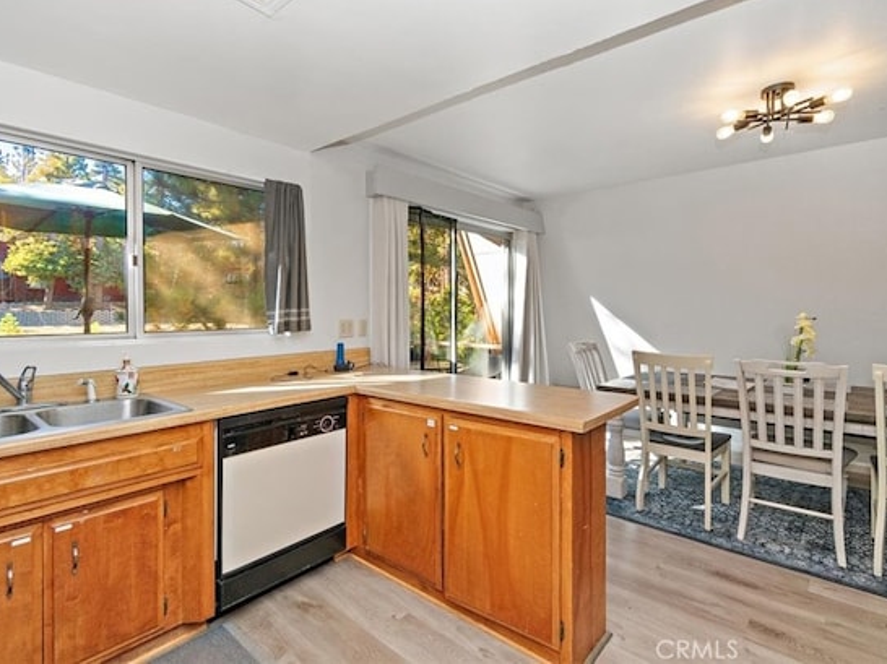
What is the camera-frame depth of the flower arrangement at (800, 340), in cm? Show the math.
Opposite edges: (805, 312), (799, 362)
Actual span parallel to the image plane ≈ 32.0 cm
Span in pixels = √((805 - 799)² + (362 - 312)²) = 50 px
Focal length ≈ 460 px
Distance = focal length × actual span / span in pixels = 460 × 32.0 / 50 = 294.4 cm
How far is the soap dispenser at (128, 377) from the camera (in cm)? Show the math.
Opposite edges: (127, 357), (127, 397)
Actual span parallel to the image plane ≈ 18.2 cm
Span in pixels = 397 - 357 = 40 px
Distance = focal length × actual span / span in pixels = 460 × 18.2 / 40 = 209.3 cm
